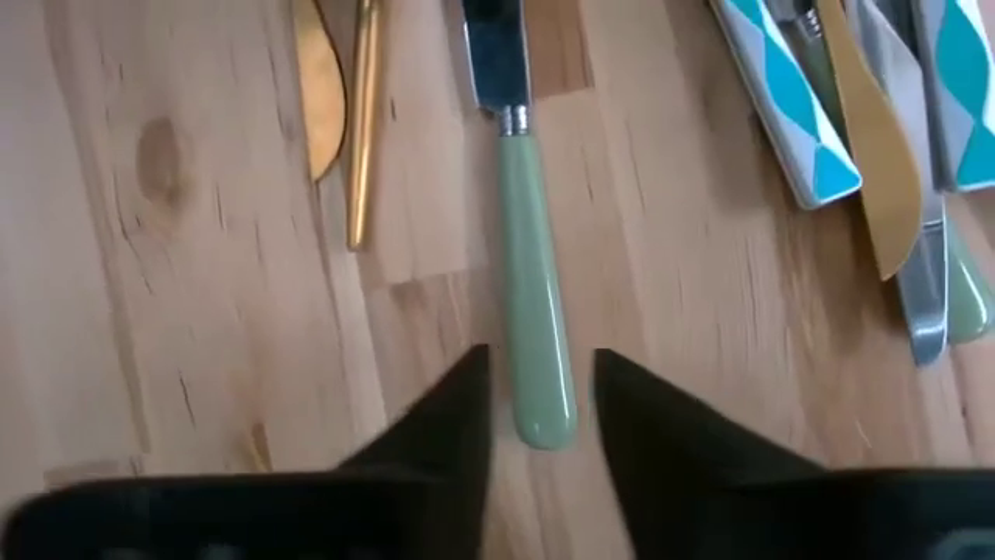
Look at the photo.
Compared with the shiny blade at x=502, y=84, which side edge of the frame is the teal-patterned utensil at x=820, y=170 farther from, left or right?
left
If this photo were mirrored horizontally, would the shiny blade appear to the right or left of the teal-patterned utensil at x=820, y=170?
right
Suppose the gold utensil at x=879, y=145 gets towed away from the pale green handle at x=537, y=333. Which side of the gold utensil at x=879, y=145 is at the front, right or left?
right
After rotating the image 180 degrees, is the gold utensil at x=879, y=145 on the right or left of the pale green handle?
left
